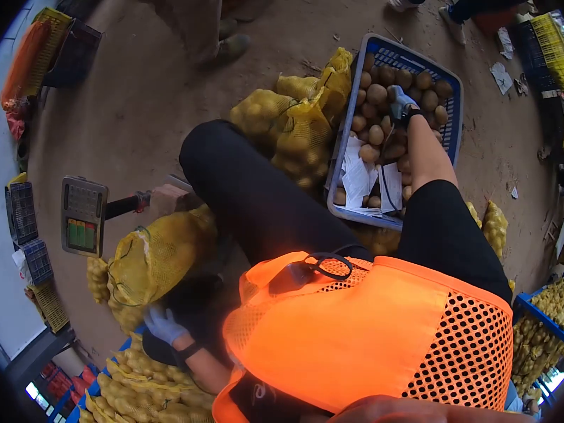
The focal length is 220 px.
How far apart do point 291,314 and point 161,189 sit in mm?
612

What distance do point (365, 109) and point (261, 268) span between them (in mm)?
513

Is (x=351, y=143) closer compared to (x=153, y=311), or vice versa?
(x=153, y=311)

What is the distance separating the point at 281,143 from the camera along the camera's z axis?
0.59 meters

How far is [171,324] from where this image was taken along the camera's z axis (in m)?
0.42

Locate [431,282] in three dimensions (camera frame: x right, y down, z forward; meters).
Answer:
(0.113, 0.056, 0.130)

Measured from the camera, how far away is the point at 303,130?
53.3cm

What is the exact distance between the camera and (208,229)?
0.62 meters

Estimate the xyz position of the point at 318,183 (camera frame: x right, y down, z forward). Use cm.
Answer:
(10.8, -8.3, 63.1)

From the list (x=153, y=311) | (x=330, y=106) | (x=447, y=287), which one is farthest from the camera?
(x=330, y=106)

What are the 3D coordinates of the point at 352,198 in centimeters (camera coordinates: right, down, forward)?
(19.3, -3.6, 57.6)

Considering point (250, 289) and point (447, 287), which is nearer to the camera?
point (447, 287)

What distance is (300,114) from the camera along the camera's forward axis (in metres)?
0.50

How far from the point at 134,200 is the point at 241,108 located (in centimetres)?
52.2

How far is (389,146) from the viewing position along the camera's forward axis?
584mm

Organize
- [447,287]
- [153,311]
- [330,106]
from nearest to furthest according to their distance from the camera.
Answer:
1. [447,287]
2. [153,311]
3. [330,106]

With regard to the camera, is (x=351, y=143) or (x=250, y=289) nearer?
(x=250, y=289)

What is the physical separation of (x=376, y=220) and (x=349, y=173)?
0.15 meters

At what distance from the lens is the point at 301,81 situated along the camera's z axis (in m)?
0.61

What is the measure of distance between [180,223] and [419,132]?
1.992 feet

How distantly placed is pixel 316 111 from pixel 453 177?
375mm

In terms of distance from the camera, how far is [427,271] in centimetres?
13.5

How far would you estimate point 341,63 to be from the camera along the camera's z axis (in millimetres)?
510
